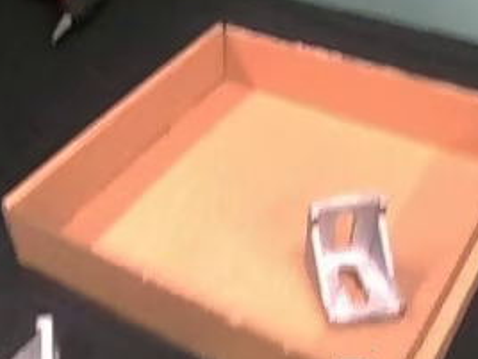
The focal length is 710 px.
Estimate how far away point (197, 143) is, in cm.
42.6
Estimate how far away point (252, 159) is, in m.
0.41
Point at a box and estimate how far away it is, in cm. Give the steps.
Location: (168, 213)
Edges: (104, 114), (475, 286)
Size in the image = sqrt((475 - 104)**2 + (286 - 114)**2) = 409 px
Real size ~ 20.3 cm
Depth = focal length * real size / size in the image = 710 * 20.3 / 409 = 35.2 cm
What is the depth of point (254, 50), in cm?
45.1
